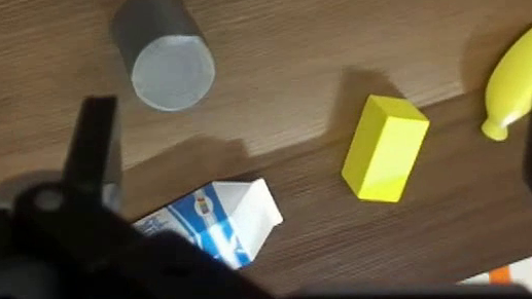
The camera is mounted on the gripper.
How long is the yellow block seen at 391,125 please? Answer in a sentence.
The maximum extent of the yellow block seen at 391,125 is roughly 7.3cm.
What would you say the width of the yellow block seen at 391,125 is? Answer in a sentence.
The yellow block seen at 391,125 measures 4.1cm across.
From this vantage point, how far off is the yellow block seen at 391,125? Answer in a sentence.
Judging by eye, the yellow block seen at 391,125 is 48.3cm from the camera.
